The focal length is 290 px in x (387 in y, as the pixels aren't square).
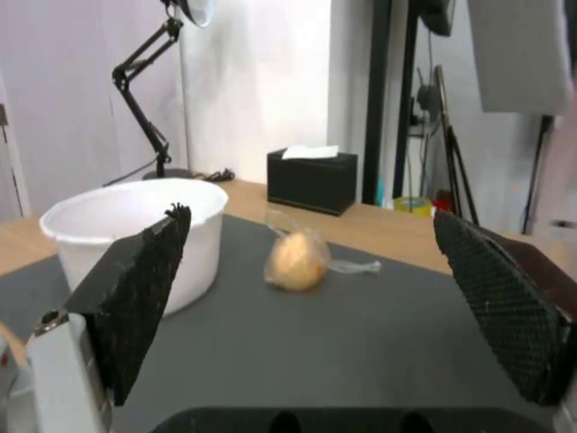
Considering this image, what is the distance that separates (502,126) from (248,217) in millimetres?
2555

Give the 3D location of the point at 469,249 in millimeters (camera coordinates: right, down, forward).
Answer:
(61, 9, 100)

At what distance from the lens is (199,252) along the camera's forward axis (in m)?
0.382

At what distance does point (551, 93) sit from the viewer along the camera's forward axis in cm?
127.0

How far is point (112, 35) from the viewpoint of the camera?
106.7 cm

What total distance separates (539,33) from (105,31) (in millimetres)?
1740

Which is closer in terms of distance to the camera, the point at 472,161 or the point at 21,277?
the point at 21,277

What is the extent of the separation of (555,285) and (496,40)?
5.889 feet

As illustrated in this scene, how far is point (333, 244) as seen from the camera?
0.556 m

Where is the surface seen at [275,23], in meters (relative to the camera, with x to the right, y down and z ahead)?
(-0.040, -0.405, 0.815)

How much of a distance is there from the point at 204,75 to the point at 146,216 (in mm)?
580

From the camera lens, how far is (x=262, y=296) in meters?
0.423

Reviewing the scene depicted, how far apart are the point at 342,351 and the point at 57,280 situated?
0.444 m

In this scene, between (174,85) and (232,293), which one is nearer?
(232,293)

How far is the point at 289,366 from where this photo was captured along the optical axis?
317mm

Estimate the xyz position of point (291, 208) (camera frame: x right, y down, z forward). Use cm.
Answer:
(0.4, -1.4, 73.4)

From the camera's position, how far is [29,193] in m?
0.935

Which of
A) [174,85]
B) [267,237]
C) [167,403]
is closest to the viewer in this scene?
[167,403]

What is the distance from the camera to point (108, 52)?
1.093 m

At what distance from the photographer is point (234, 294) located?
0.424 m

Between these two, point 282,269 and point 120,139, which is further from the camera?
point 120,139

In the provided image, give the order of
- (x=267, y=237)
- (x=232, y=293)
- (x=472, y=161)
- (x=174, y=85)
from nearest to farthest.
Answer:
(x=232, y=293), (x=267, y=237), (x=174, y=85), (x=472, y=161)

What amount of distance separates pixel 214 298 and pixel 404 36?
1204mm
